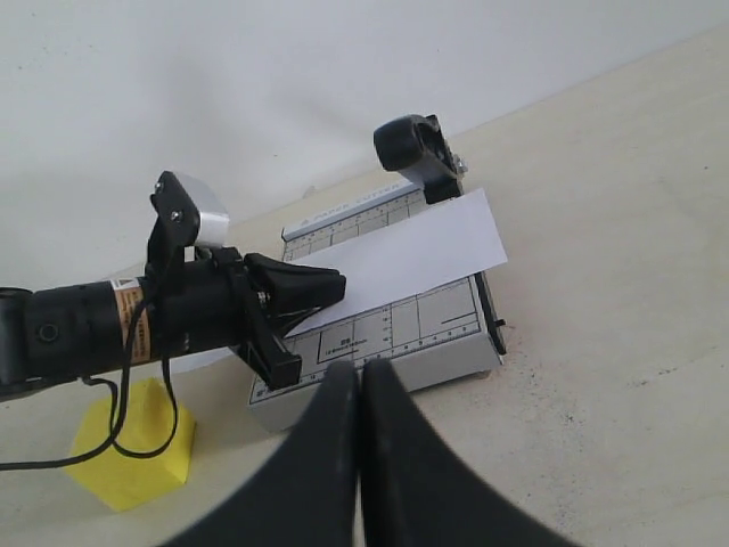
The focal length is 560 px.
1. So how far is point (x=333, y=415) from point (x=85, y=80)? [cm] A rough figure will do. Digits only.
68
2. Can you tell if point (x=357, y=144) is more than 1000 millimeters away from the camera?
No.
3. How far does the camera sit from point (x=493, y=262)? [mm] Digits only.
396
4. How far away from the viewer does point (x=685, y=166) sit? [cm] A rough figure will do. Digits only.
45
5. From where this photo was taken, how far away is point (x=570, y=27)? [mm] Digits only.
599
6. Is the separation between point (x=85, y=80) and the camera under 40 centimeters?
No.
